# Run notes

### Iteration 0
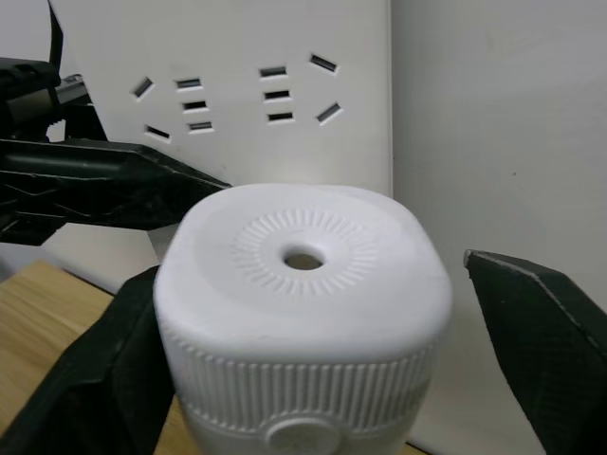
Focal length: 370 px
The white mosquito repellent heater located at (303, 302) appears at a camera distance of 2.5 inches.
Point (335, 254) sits 2.9 inches from the camera.

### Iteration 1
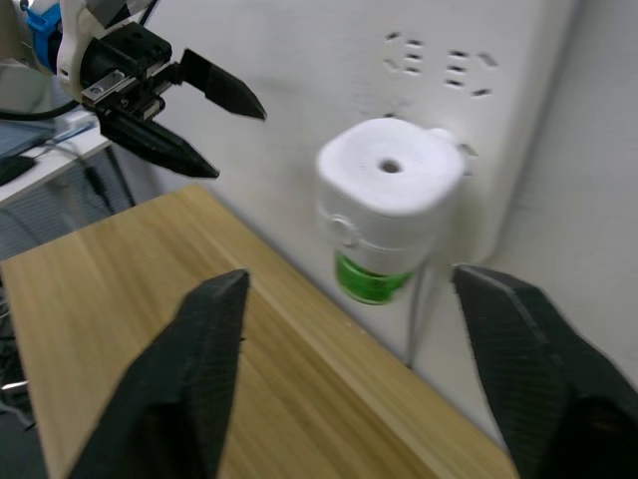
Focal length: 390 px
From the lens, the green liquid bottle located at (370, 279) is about 7.8 inches away.
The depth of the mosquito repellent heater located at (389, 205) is 6.0 inches.
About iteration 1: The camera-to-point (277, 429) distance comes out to 12.6 inches.
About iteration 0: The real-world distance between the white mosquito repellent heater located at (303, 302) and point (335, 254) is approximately 0.6 inches.
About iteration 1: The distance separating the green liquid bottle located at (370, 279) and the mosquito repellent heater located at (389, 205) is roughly 2.2 inches.
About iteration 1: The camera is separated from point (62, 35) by 8.7 inches.
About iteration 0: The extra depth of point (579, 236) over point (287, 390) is 2.7 inches.
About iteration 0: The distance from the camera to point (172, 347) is 2.5 inches.
